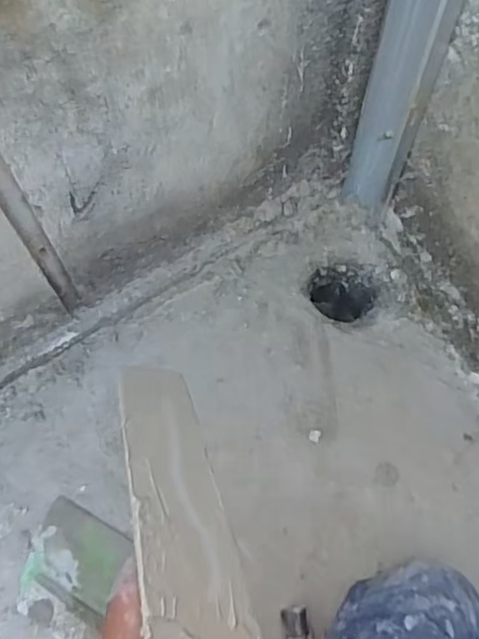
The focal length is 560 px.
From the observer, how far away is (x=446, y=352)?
2.925 ft

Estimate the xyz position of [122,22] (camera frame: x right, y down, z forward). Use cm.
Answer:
(-10.9, -27.7, 48.4)

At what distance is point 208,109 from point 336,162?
0.979 feet

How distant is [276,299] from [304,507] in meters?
0.309

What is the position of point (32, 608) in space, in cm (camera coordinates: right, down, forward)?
(-26.1, 35.5, 73.1)

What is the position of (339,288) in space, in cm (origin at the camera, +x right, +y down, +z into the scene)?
(17.8, -6.3, 104.4)

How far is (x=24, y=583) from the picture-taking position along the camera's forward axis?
0.756 m

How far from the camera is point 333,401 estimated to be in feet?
2.835

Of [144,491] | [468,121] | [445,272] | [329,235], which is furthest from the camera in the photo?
[329,235]

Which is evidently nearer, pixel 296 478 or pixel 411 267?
pixel 296 478

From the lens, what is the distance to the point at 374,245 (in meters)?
0.955

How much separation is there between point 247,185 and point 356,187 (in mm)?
217

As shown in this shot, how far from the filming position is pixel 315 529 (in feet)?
2.626

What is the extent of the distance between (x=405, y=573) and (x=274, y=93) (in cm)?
59.1

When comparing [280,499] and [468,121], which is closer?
[468,121]

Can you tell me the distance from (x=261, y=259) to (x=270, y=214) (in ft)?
0.252

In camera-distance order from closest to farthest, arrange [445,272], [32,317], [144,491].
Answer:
1. [144,491]
2. [32,317]
3. [445,272]

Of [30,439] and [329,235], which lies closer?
[30,439]

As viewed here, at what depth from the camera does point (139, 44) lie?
51.6cm

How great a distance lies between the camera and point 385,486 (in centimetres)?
81.9

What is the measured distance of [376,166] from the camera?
88.3 cm

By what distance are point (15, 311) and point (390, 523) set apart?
57.5cm

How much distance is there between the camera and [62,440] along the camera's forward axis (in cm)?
83.9
